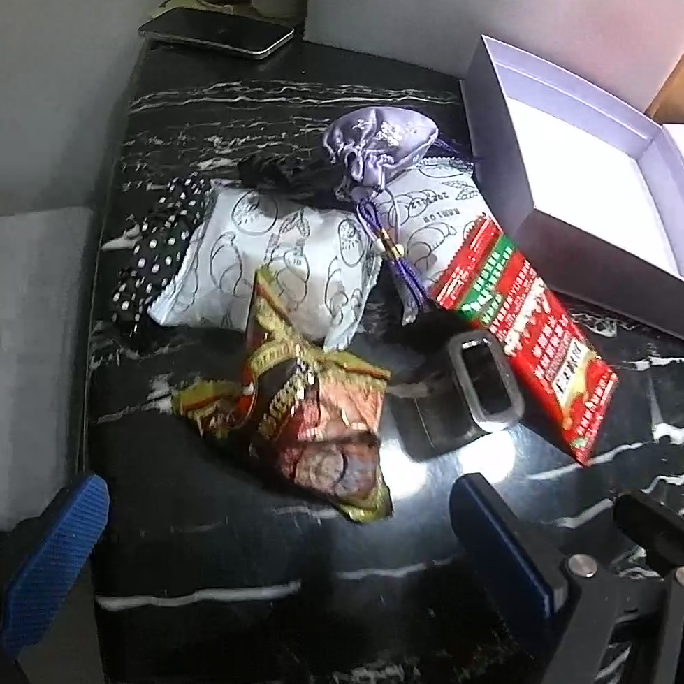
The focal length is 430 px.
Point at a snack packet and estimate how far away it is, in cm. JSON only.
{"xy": [305, 406], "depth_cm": 16.5}
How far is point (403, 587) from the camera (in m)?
0.19
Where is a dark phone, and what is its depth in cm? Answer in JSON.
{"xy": [251, 38], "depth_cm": 34.8}
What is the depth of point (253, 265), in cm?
19.5
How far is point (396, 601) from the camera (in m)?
0.19
